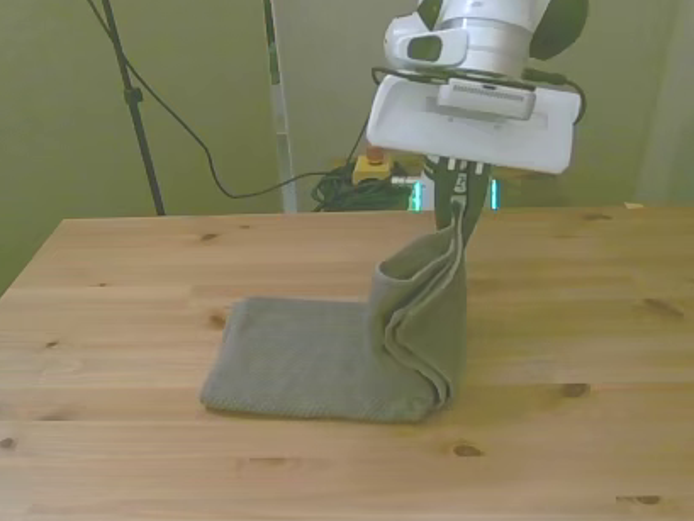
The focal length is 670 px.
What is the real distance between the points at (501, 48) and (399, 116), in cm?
11.0
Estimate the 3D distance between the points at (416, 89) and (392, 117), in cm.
3.5
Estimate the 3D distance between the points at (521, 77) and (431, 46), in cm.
8.9
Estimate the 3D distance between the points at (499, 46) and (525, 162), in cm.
11.2
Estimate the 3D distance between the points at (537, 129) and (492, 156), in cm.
4.9
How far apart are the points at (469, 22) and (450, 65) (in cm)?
4.1
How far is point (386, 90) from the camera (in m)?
0.630
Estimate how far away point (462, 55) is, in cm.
61.1
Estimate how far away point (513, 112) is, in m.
0.642
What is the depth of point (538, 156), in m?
0.645
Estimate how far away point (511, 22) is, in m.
0.604
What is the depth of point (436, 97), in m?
0.638
